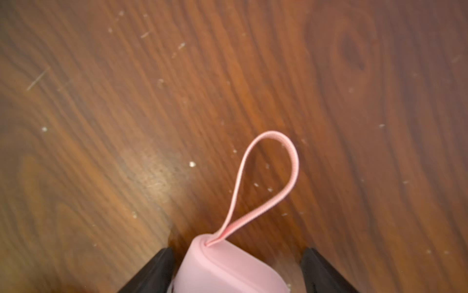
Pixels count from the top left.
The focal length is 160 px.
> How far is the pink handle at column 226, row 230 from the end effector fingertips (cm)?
around 1.5 centimetres
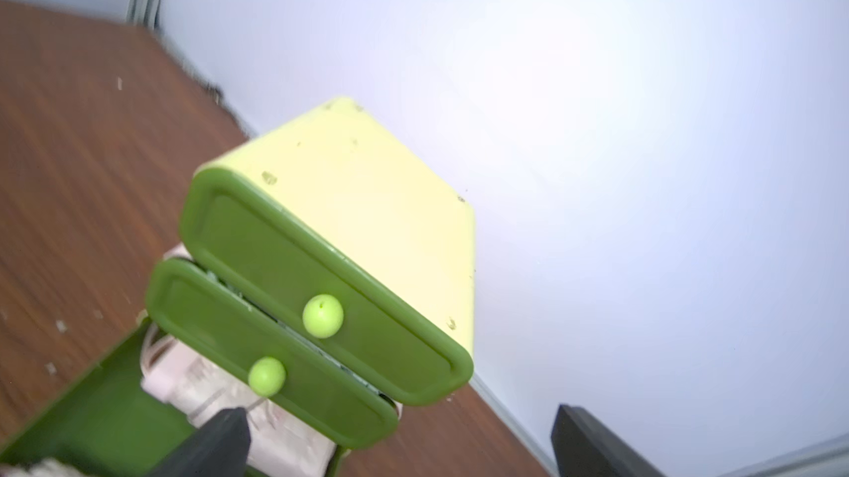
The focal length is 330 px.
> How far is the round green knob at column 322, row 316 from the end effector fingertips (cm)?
around 10.9 centimetres
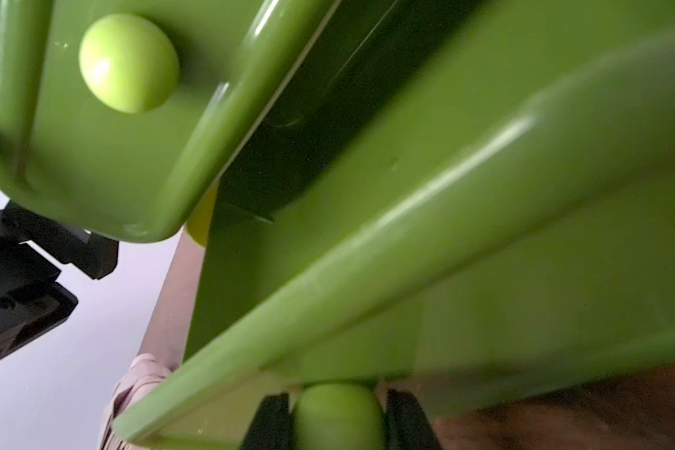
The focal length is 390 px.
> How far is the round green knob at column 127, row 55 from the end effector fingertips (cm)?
around 9.3 centimetres
